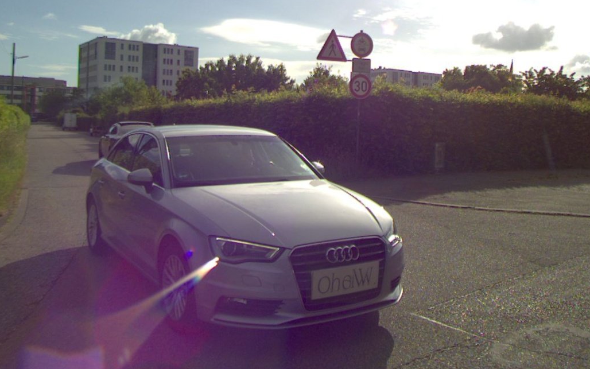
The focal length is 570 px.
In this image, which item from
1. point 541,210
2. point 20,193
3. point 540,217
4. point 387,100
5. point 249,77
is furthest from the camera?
point 249,77

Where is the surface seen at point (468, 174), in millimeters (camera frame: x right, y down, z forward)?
(4615, -288, 15324)

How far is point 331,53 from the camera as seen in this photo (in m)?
13.4

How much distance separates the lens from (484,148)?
16.6 meters

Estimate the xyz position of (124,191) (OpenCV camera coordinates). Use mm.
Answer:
(-1578, 62, 5275)

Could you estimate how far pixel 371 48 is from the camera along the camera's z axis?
1368 cm

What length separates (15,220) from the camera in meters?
8.19

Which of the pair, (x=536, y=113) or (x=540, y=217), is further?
(x=536, y=113)

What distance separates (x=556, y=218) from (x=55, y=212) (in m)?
7.80

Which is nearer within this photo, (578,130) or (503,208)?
(503,208)

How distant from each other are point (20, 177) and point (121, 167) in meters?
9.13

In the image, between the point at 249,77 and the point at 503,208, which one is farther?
the point at 249,77

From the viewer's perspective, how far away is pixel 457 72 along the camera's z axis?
5936 centimetres

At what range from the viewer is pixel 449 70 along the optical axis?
63797 millimetres

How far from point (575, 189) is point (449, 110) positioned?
387cm

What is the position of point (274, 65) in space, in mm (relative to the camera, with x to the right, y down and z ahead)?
(-1119, -6149, 29929)

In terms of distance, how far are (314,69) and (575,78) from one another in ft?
82.8

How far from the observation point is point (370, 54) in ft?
45.7

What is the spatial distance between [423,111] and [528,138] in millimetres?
5206

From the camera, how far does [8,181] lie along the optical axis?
443 inches

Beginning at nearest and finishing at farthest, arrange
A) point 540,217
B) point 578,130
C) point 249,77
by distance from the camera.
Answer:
point 540,217 → point 578,130 → point 249,77

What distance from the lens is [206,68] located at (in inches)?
1342

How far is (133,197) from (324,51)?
906cm
